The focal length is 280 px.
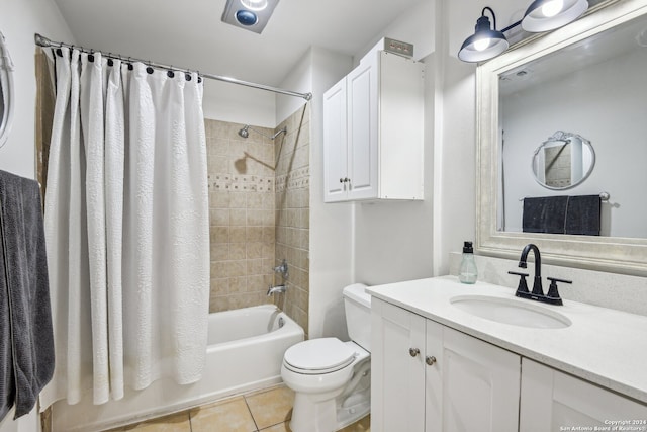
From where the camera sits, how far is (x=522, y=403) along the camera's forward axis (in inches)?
26.9

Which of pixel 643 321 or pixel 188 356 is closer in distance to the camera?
pixel 643 321

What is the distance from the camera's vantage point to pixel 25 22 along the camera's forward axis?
1244mm

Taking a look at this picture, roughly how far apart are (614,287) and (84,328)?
236 cm

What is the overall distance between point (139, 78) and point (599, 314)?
232cm

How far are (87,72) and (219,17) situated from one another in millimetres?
818

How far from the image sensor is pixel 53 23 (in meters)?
1.58

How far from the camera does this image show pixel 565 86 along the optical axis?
3.57ft

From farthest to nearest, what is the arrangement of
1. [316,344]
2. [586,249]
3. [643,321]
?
[316,344] > [586,249] > [643,321]

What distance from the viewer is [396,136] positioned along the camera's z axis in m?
1.51

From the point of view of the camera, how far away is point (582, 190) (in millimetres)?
1031

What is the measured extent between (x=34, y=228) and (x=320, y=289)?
62.9 inches

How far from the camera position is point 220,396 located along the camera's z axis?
6.13 ft

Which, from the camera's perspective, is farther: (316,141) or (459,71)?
(316,141)

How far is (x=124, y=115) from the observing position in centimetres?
163

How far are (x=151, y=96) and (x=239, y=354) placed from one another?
1721mm

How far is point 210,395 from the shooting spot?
1.84 m

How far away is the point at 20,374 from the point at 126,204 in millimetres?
960

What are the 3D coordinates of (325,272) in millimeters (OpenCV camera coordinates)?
(12, 434, 2145)

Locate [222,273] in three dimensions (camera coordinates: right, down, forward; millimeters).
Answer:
(-930, 533, 2588)

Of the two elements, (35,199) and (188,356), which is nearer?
(35,199)

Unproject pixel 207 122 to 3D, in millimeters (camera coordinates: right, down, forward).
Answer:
(-1046, -840, 2529)

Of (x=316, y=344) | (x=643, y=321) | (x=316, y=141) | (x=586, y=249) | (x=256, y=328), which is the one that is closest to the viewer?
(x=643, y=321)
